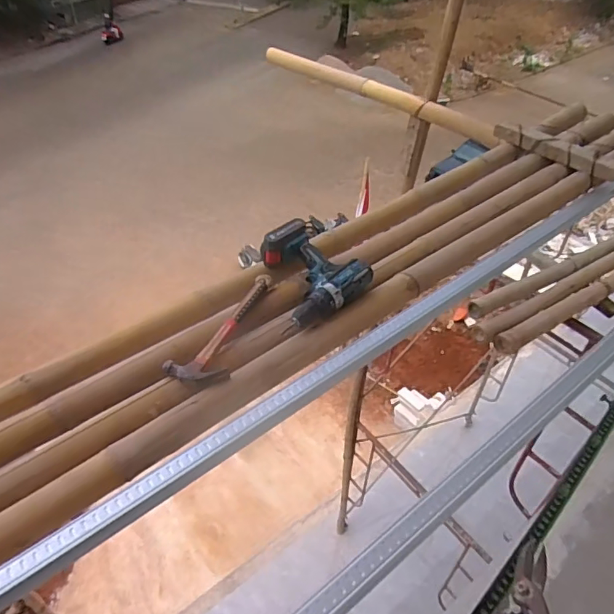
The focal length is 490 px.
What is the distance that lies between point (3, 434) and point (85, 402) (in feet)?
0.386

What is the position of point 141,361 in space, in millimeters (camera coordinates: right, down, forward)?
(-284, 94, 841)

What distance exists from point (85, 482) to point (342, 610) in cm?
39.8

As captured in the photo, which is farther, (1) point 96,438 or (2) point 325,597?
(1) point 96,438

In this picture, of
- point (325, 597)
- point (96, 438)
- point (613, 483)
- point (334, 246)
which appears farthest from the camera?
point (613, 483)

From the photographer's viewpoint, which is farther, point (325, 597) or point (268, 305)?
point (268, 305)

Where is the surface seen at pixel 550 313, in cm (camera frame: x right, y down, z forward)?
(88.5, 2.3, 178.1)

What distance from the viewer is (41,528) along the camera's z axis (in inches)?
26.85

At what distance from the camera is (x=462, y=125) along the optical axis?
181.2 centimetres

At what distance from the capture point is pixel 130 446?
2.451 feet

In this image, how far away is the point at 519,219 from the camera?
1119 millimetres

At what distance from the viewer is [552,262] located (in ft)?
6.681

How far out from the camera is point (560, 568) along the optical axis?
1.392m

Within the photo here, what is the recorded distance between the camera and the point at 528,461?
226.9cm

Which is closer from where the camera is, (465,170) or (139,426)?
(139,426)

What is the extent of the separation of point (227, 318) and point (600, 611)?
1.289m

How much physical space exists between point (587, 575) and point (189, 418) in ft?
4.188

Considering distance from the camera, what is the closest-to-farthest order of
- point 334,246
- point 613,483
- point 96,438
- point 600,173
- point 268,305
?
1. point 96,438
2. point 268,305
3. point 334,246
4. point 600,173
5. point 613,483

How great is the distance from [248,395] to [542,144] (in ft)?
3.644

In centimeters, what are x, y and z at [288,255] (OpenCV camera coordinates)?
(-3.8, -10.4, 99.0)

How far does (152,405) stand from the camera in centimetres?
77.7

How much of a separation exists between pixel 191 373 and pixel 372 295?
1.266 feet

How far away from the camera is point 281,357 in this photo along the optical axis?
0.844 m
